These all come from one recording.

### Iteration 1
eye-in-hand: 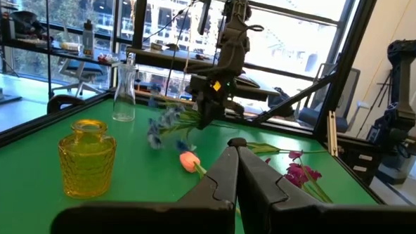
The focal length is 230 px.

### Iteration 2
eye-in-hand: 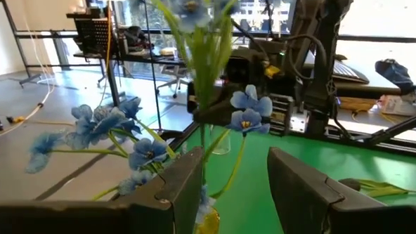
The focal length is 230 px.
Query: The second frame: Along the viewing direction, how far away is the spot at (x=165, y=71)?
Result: 12.3 feet
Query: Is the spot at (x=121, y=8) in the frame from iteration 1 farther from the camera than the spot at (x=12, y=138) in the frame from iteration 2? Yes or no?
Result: yes
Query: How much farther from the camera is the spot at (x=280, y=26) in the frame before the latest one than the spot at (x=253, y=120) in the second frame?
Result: 10.5 feet
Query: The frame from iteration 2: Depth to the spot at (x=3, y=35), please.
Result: 12.6 feet
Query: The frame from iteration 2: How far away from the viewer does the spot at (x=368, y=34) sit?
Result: 9.4 feet
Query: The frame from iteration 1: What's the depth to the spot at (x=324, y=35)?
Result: 11.2 feet
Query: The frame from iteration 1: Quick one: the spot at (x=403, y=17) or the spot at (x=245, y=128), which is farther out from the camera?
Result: the spot at (x=403, y=17)
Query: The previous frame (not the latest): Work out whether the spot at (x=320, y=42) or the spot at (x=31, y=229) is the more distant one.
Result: the spot at (x=320, y=42)
